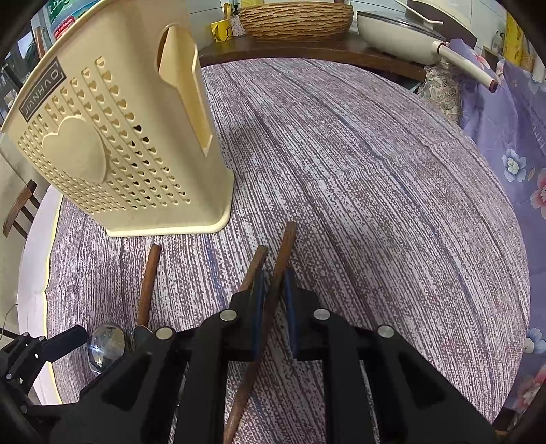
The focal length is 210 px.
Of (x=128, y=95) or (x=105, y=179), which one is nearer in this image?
(x=128, y=95)

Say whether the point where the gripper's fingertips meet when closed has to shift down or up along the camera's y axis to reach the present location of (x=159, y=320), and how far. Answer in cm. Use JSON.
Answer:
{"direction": "down", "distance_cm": 3.3}

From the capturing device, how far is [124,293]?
13.1cm

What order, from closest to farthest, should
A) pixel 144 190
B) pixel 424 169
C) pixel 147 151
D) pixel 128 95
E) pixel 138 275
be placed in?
pixel 128 95 < pixel 147 151 < pixel 144 190 < pixel 138 275 < pixel 424 169

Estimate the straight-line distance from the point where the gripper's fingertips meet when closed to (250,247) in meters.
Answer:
0.028

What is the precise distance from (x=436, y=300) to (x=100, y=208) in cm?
25.9

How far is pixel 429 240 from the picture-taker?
0.420 feet

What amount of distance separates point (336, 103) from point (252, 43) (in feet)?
1.759

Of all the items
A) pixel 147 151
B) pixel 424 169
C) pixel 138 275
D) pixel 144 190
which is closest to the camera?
pixel 147 151

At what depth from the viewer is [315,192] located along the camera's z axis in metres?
0.158

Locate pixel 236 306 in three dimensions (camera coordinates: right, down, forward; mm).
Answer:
(-16, 38, 86)

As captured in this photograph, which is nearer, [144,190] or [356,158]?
[144,190]

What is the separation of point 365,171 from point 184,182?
144mm

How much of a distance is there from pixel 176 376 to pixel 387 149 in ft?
0.762

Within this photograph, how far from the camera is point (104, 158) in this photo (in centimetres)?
8.0

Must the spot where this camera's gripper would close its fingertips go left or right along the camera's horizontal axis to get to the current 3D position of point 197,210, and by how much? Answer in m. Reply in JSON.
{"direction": "left", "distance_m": 0.050}

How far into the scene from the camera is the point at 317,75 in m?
0.286

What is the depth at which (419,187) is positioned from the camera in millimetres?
153

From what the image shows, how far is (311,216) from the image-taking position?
0.150 meters

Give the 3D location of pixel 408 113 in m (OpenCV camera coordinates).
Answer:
(0.188, -0.148, 0.216)

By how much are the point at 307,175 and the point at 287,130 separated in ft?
0.229

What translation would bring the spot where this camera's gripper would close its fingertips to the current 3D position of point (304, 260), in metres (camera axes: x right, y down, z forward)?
(0.020, -0.011, 0.004)

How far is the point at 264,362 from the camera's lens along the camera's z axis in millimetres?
103

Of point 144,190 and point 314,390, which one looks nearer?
point 314,390

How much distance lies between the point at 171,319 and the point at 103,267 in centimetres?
9.3

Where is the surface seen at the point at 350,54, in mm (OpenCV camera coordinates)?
(206, -436, 391)

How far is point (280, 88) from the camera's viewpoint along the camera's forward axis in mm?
263
